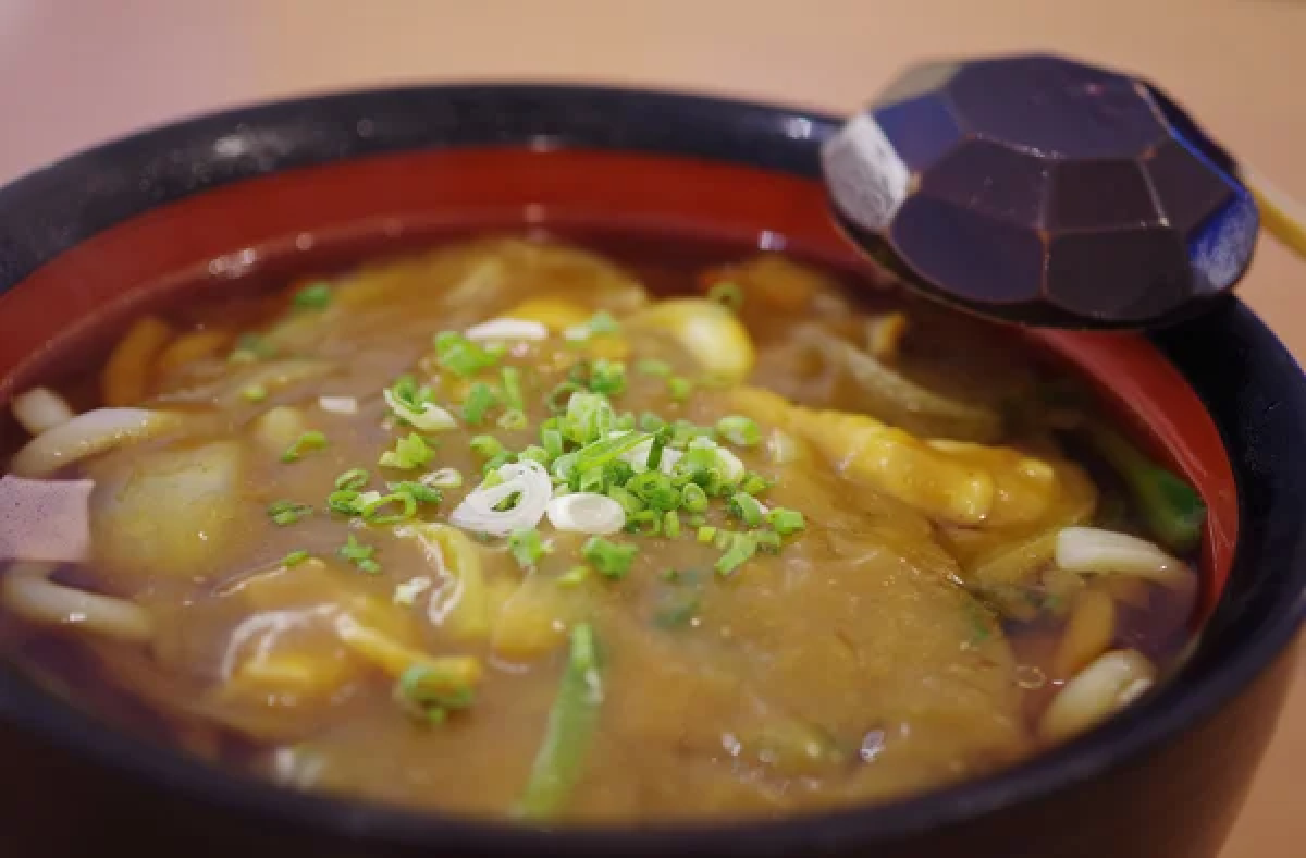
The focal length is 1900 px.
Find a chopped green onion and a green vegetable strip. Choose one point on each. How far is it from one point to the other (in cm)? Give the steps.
Chopped green onion: pixel (432, 693), depth ≈ 23.7 cm
Green vegetable strip: pixel (567, 730), depth ≈ 23.5 cm
Difference across the image ≈ 1.8 cm
Depth difference = 23.7 − 23.5 = 0.2 cm
Total distance = √(difference across the image² + depth difference²) = √(1.8² + 0.2²) = 1.8 cm
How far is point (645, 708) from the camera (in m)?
0.241
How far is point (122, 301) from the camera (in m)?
0.336
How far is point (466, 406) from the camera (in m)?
0.302
